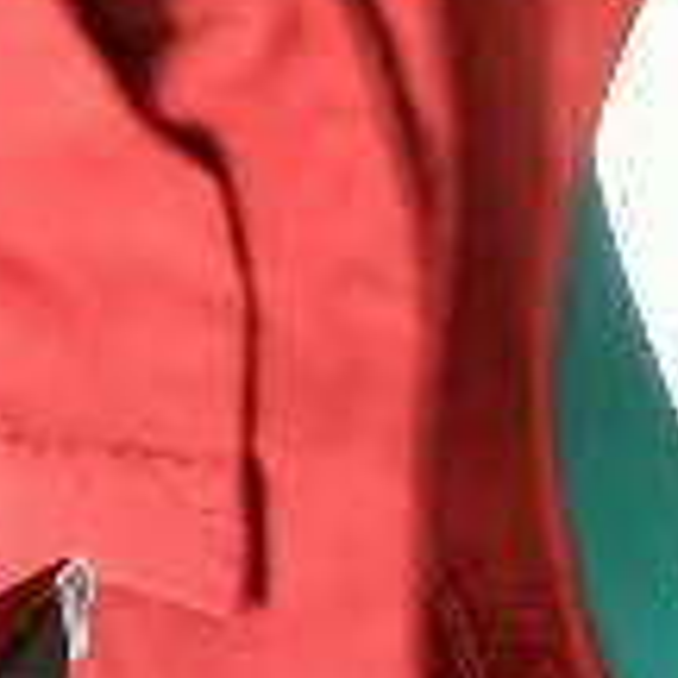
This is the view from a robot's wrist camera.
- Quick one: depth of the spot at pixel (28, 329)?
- 27.0 cm.
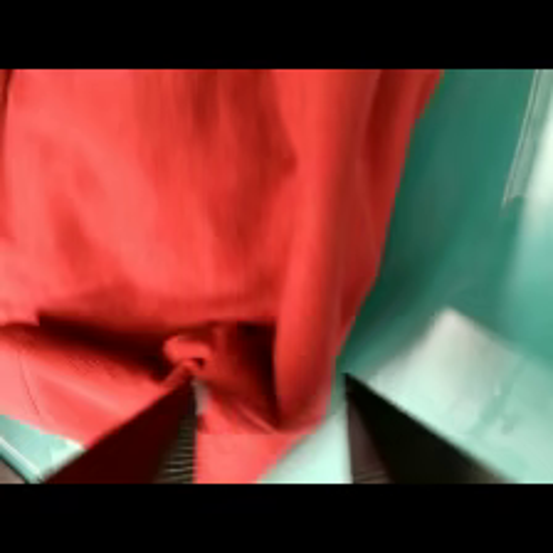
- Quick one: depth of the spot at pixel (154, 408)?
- 13.9 cm.
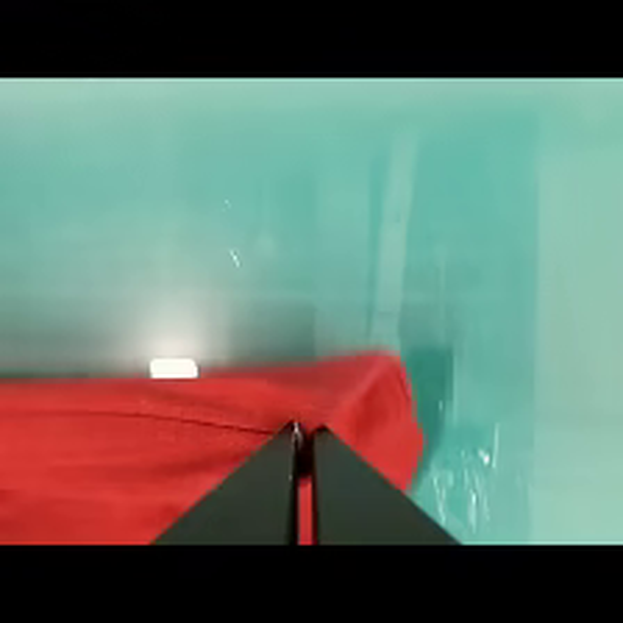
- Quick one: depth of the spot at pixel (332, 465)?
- 13.9 cm.
